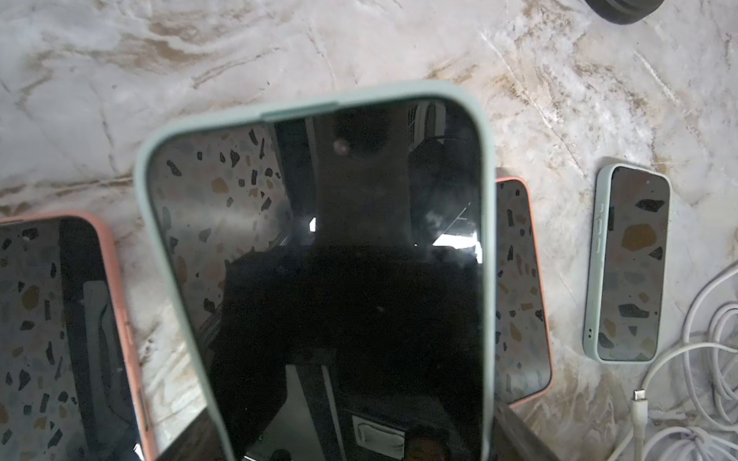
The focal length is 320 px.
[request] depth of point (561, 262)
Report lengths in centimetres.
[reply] Roughly 25.6 centimetres.
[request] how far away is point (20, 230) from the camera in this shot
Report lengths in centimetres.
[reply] Roughly 13.6 centimetres from the viewpoint.
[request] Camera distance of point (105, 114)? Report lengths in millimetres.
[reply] Maybe 158 millimetres.
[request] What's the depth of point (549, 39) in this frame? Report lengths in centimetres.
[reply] Roughly 25.8 centimetres.
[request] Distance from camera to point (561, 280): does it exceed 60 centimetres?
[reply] no
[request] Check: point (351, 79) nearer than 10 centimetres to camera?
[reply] no
